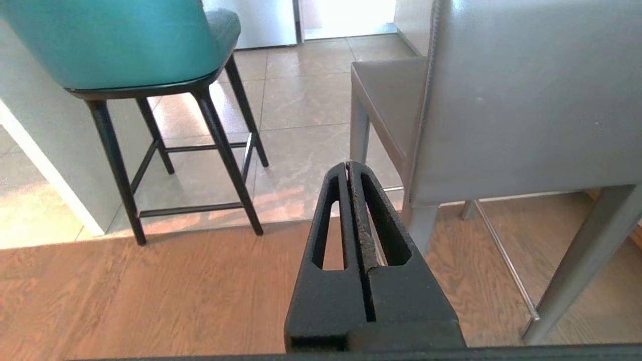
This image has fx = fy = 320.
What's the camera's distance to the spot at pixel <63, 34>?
It's 0.613 m away.

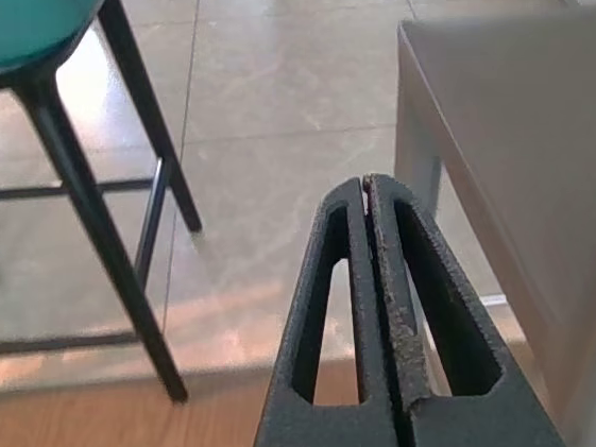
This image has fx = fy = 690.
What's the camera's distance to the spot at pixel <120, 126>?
It's 1.568 m away.

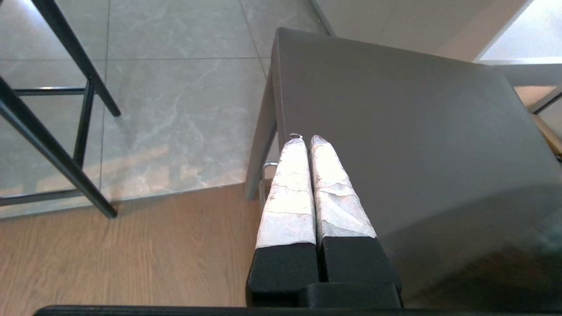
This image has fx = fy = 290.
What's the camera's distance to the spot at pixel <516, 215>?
It's 0.338 m away.

